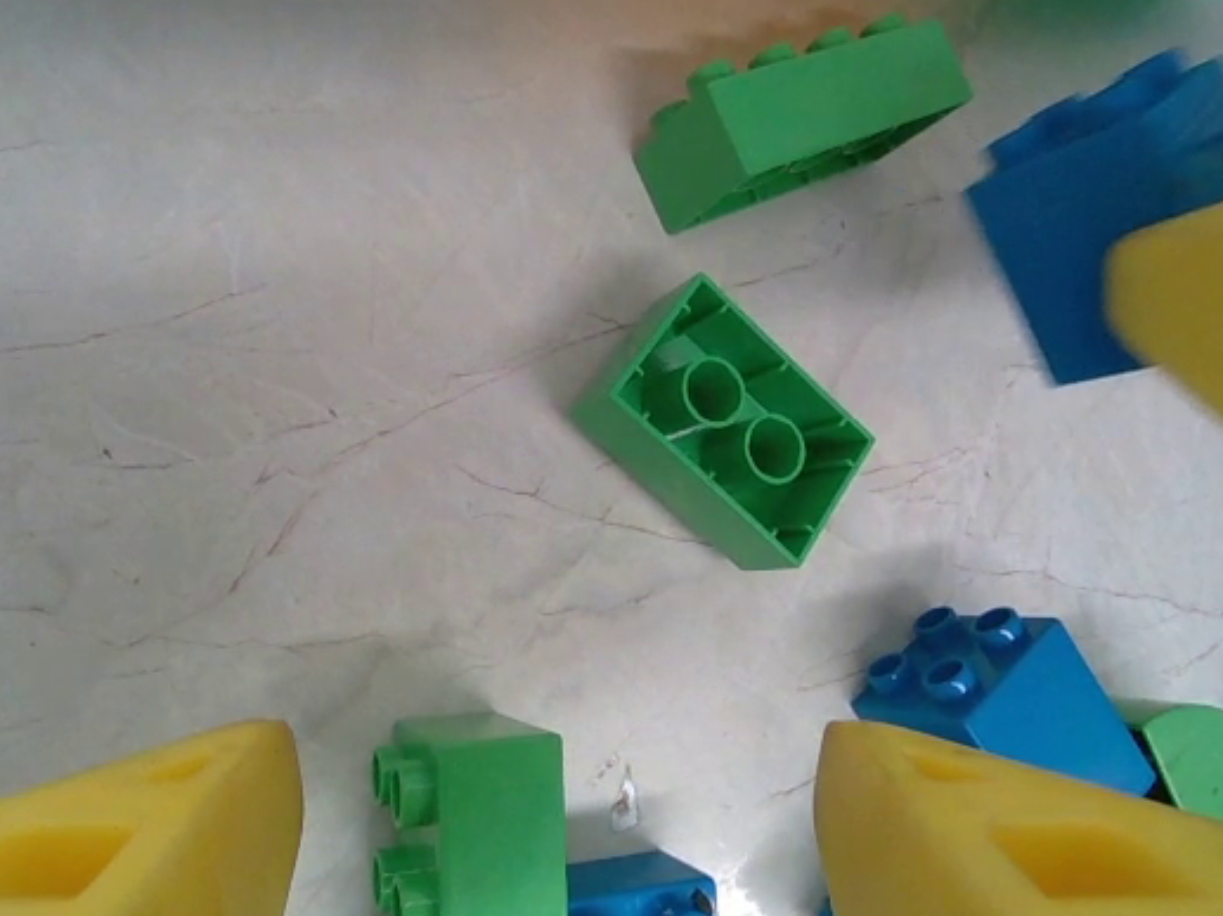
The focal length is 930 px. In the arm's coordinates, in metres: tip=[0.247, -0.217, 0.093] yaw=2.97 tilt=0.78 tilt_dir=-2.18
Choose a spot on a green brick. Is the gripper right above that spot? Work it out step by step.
Green brick: at (758, 133)
Going straight down, the gripper lands at: (426, 733)
Error right in the picture: about 0.057 m
Error up in the picture: about 0.104 m
Picture right, in the arm's axes = (cos(yaw), sin(yaw)) = (cos(2.97), sin(2.97)) = (-0.985, 0.171)
Picture up, in the arm's axes = (-sin(yaw), cos(yaw)) = (-0.171, -0.985)
Move = error right * picture right + error up * picture up = 0.057 * (-0.985, 0.171) + 0.104 * (-0.171, -0.985) = (-0.074, -0.093) m
New position = tip + move = (0.247, -0.217) + (-0.074, -0.093) = (0.173, -0.310) m
Length of the move = sqrt((-0.074)^2 + (-0.093)^2) = 0.119 m
Lined up (within 0.02 m)? 0.119 >= 0.02, so no
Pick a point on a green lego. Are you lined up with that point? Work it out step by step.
Green lego: at (699, 405)
Going straight down, the gripper lands at: (426, 733)
Error right in the picture: about 0.054 m
Error up in the picture: about 0.057 m
Picture right, in the arm's axes = (cos(yaw), sin(yaw)) = (cos(2.97), sin(2.97)) = (-0.985, 0.171)
Picture up, in the arm's axes = (-sin(yaw), cos(yaw)) = (-0.171, -0.985)
Move = error right * picture right + error up * picture up = 0.054 * (-0.985, 0.171) + 0.057 * (-0.171, -0.985) = (-0.063, -0.047) m
New position = tip + move = (0.247, -0.217) + (-0.063, -0.047) = (0.184, -0.264) m
Length of the move = sqrt((-0.063)^2 + (-0.047)^2) = 0.079 m
Lined up (within 0.02 m)? 0.079 >= 0.02, so no
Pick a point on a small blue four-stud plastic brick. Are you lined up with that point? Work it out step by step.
Small blue four-stud plastic brick: at (1129, 157)
Going straight down, the gripper lands at: (426, 733)
Error right in the picture: about 0.091 m
Error up in the picture: about 0.083 m
Picture right, in the arm's axes = (cos(yaw), sin(yaw)) = (cos(2.97), sin(2.97)) = (-0.985, 0.171)
Picture up, in the arm's axes = (-sin(yaw), cos(yaw)) = (-0.171, -0.985)
Move = error right * picture right + error up * picture up = 0.091 * (-0.985, 0.171) + 0.083 * (-0.171, -0.985) = (-0.104, -0.066) m
New position = tip + move = (0.247, -0.217) + (-0.104, -0.066) = (0.143, -0.283) m
Length of the move = sqrt((-0.104)^2 + (-0.066)^2) = 0.123 m
Lined up (within 0.02 m)? 0.123 >= 0.02, so no
